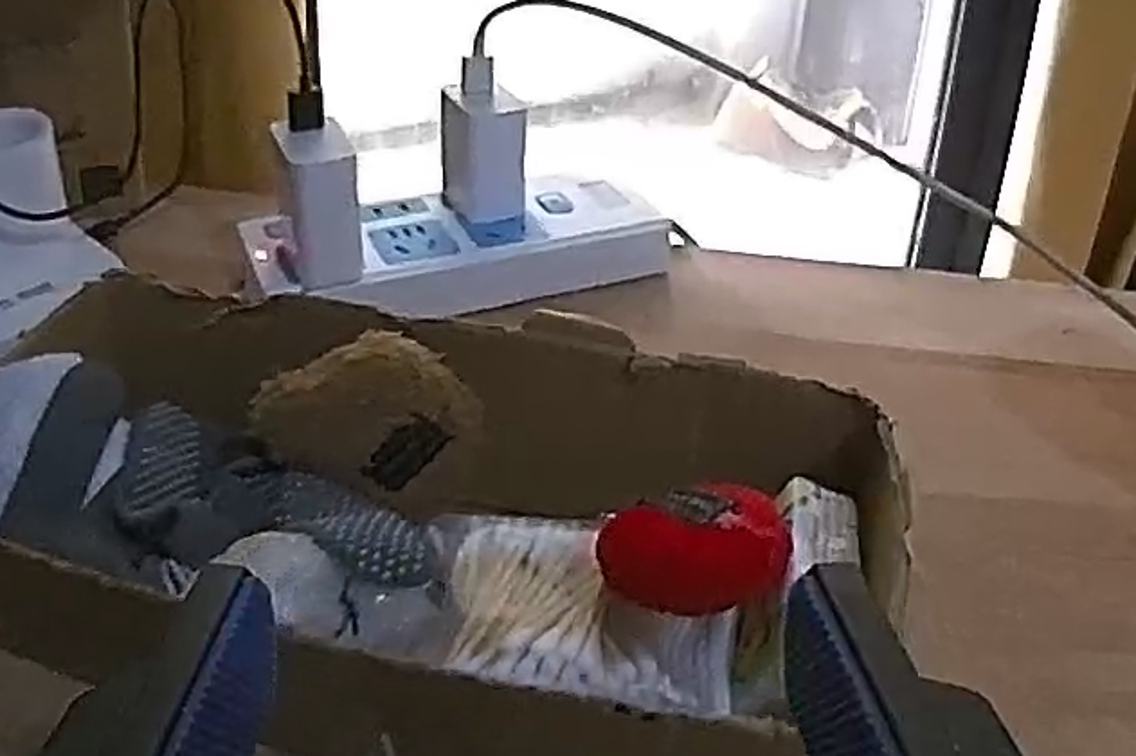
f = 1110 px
Vertical direction of the shallow cardboard box at column 544, row 747 from the red plush in the frame: down
The shallow cardboard box at column 544, row 747, as compared with the brown plush toy, is found further to the right in the image.
If the red plush were picked up and set down at the brown plush toy, it would have traveled across the image to the left.
The answer for where the brown plush toy is vertically in the image relative to the shallow cardboard box at column 544, row 747 is up.
